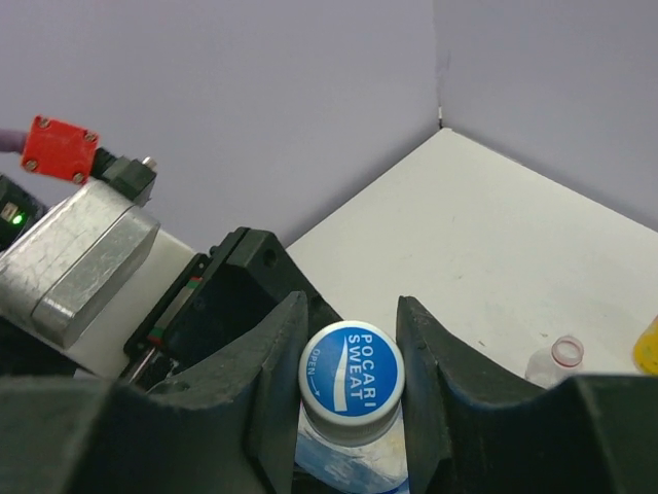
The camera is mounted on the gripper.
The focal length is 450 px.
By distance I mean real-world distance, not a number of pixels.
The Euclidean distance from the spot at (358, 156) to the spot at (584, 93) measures 40.8 centimetres.
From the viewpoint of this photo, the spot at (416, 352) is 9.7 centimetres away.
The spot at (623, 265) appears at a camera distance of 68.1 centimetres.
